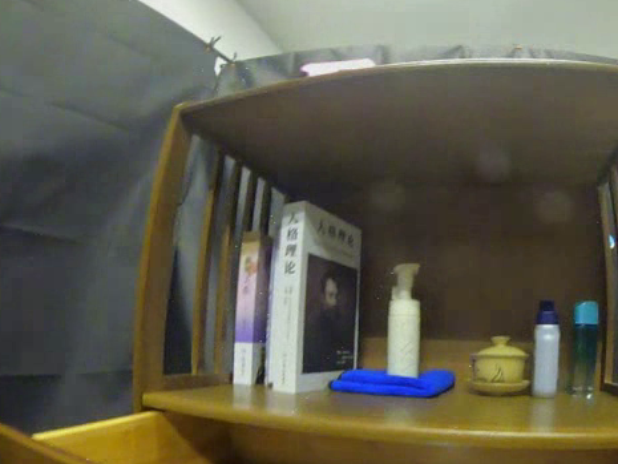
1. How much distance lies between the surface at <28, 270> and the surface at <68, 418>, point to point in millimetres? Reply in plain English.
They're about 396 mm apart.
2. Give me the depth of the surface at <68, 418>. (in millimetres) Reply in plain English.
About 806 mm.
3. Which is closest to the camera between the surface at <145, 141> and the surface at <28, 270>? Reply in plain English.
the surface at <28, 270>
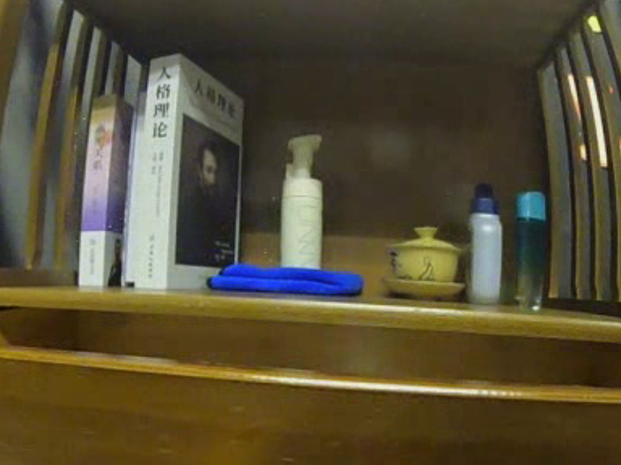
4. How much distance lies between the white pump bottle seen at <301, 202> and the countertop stand books seen at <180, 175>, point to point in millimetres? Reply in plain English.
They're about 142 mm apart.
5. Give me the depth of the countertop stand books seen at <180, 175>. (in millimetres) Reply in plain English.
About 493 mm.
6. Which is closest to the camera between the surface at <246, 307> and the folded blue cloth seen at <287, 280>? Reply in plain English.
the surface at <246, 307>
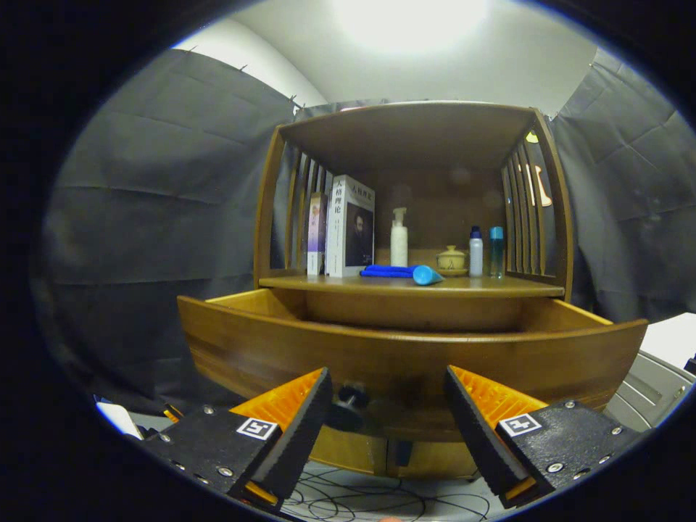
7. How much distance lies between the surface at <435, 254> and the drawer seen at <415, 351>, point to point in millimetres? Reply in plain English.
They're about 545 mm apart.
8. Give me the depth of the drawer seen at <415, 351>. (in millimetres) Reply in plain English.
About 160 mm.
9. Which is closest to the camera between the surface at <264, 291> and the surface at <218, 397>? Reply in plain English.
the surface at <264, 291>
